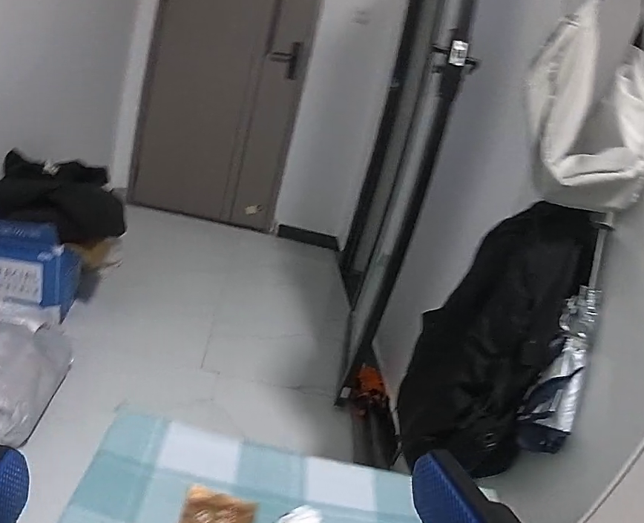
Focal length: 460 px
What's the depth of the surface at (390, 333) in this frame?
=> 1.355 metres
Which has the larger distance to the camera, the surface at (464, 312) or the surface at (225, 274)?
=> the surface at (225, 274)
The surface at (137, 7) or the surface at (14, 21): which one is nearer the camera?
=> the surface at (14, 21)
